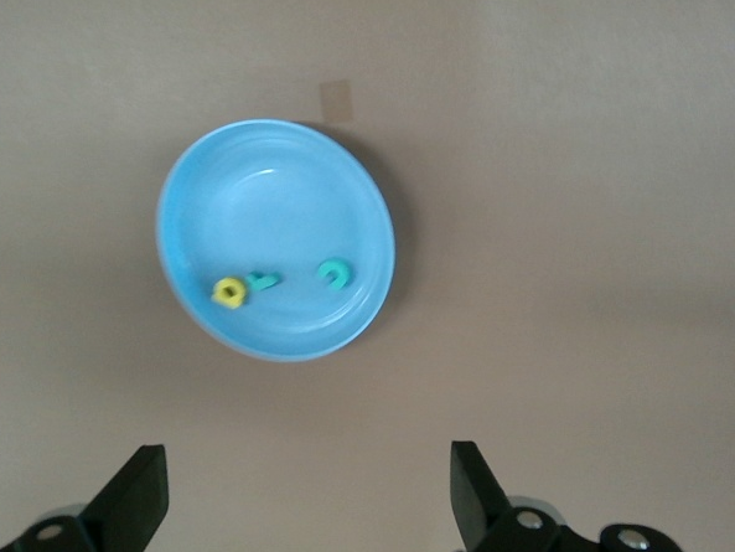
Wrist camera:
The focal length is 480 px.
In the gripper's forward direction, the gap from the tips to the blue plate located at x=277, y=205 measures 232 mm.
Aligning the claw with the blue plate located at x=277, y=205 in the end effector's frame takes 43 mm to the left and 96 mm up.
